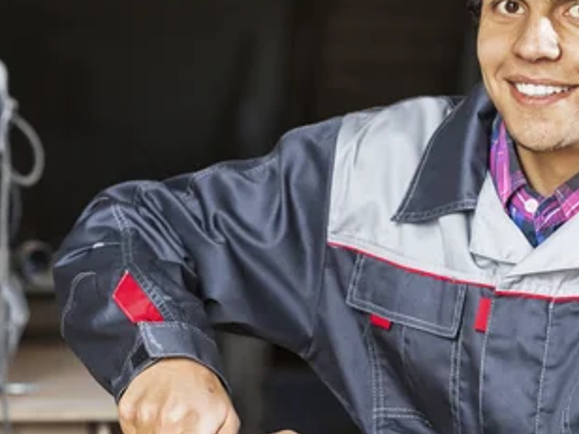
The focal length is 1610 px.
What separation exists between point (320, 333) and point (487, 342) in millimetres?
233

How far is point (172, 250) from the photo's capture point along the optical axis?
1.83 metres

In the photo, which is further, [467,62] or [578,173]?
[467,62]

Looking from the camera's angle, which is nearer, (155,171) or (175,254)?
(175,254)

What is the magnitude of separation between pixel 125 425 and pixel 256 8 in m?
6.64

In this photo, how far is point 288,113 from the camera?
26.2 feet

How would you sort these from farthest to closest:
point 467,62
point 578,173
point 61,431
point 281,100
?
point 281,100 > point 467,62 > point 61,431 > point 578,173

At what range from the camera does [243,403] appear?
5640 millimetres

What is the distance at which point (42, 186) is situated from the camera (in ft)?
25.1

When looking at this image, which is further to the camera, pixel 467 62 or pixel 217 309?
pixel 467 62

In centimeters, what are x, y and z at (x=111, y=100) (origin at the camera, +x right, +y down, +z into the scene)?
(-85, -56, 785)

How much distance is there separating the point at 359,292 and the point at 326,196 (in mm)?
136

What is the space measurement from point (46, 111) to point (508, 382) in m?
6.26

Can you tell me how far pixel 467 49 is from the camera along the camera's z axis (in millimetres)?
6729

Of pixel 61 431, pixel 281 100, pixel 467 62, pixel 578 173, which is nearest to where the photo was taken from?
pixel 578 173

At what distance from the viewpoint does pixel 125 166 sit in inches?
308

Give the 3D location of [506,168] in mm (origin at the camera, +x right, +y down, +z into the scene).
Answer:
(246, -56, 1823)

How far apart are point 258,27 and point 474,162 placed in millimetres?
6310

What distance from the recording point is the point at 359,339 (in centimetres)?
183

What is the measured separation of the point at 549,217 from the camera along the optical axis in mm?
1770

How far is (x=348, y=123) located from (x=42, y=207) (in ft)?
19.1

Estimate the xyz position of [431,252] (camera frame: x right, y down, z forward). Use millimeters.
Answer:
(156, 39, 1768)

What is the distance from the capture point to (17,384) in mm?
3110
